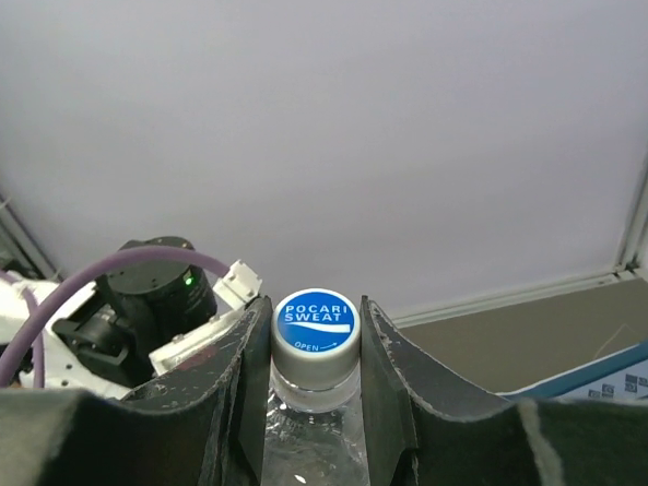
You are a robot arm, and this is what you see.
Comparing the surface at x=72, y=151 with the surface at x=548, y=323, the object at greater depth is the surface at x=548, y=323.
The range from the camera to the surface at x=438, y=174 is 67.5 cm.
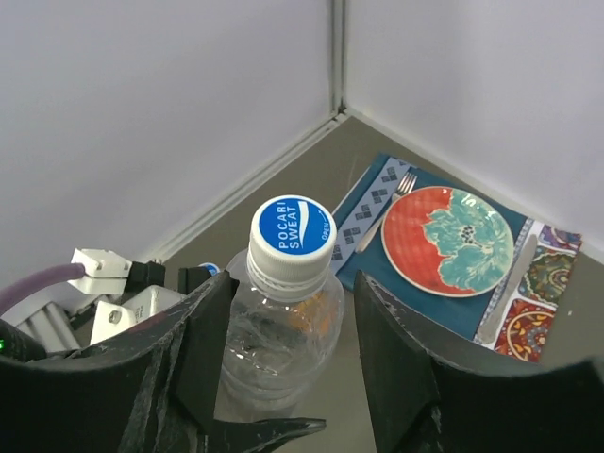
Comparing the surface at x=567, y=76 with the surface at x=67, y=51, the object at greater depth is the surface at x=567, y=76.
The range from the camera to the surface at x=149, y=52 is 51.3 cm.
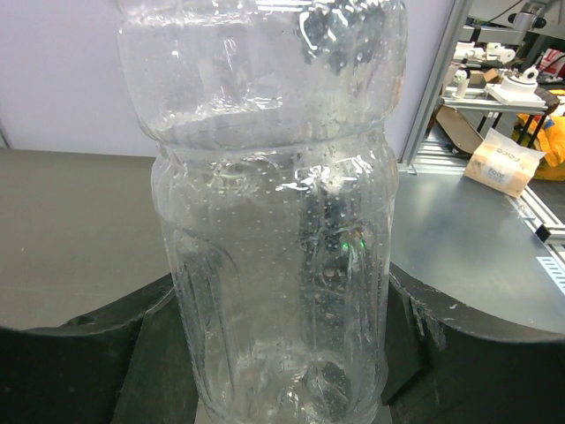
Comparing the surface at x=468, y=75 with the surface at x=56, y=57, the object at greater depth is the surface at x=468, y=75.
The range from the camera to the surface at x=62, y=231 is 62.4 cm.
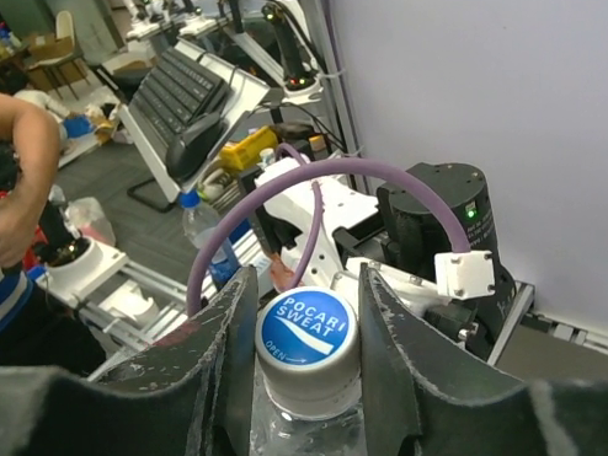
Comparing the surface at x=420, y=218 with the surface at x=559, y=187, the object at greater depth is the surface at x=559, y=187.
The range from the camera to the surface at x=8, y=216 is 90.5 cm.
